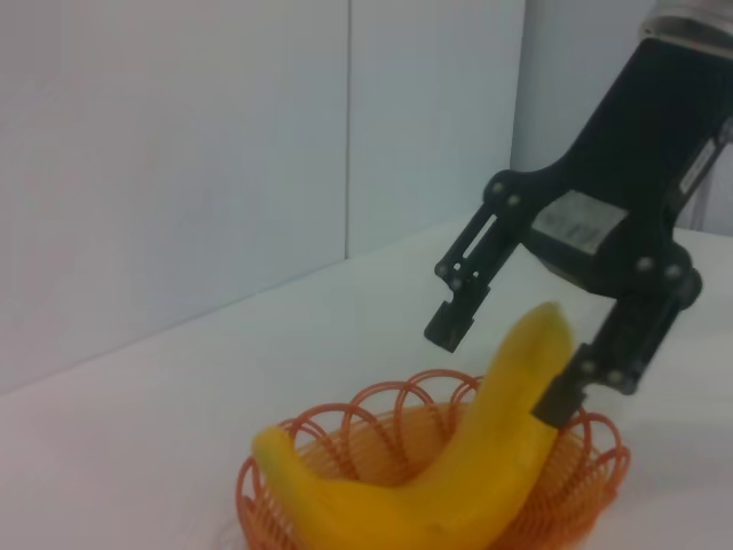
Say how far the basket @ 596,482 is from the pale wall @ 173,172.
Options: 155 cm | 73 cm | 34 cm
34 cm
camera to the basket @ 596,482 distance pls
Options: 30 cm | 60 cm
30 cm
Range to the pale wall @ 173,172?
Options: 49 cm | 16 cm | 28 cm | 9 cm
49 cm
